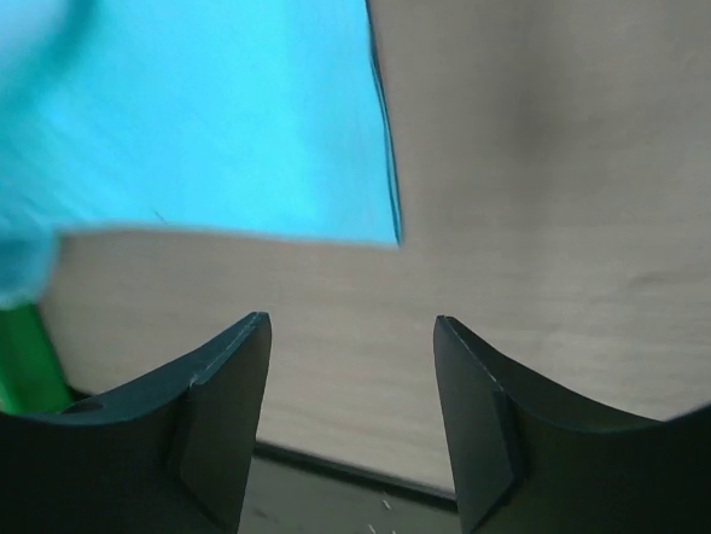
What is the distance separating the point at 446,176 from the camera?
0.224 meters

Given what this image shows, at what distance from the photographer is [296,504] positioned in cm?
37.5

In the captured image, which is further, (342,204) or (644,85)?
(342,204)

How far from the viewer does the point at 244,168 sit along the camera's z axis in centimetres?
27.9

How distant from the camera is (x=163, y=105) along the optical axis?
11.43 inches

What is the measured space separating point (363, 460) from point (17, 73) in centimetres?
37.3

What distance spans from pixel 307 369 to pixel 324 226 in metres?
0.105

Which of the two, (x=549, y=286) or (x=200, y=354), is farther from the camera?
(x=549, y=286)

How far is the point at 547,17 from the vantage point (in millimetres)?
182

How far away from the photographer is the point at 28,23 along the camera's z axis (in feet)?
1.034

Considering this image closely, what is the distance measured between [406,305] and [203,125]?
16.0 centimetres

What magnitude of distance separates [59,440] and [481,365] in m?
0.075

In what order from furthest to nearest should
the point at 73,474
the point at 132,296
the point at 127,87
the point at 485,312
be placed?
the point at 132,296 → the point at 127,87 → the point at 485,312 → the point at 73,474

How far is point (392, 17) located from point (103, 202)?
259 mm

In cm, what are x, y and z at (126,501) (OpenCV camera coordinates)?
(-3.0, 3.1, 6.2)

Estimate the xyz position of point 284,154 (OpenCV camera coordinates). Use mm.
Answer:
(-39, -63, 262)

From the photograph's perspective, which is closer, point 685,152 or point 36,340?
point 685,152

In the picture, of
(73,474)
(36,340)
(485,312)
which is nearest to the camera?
(73,474)

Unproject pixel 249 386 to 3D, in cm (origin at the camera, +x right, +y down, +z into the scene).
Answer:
(-2.7, 3.0, 12.0)

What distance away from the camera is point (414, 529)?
0.321m

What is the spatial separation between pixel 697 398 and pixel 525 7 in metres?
0.182

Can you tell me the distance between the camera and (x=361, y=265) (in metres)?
0.265

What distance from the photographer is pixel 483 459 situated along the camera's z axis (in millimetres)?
89
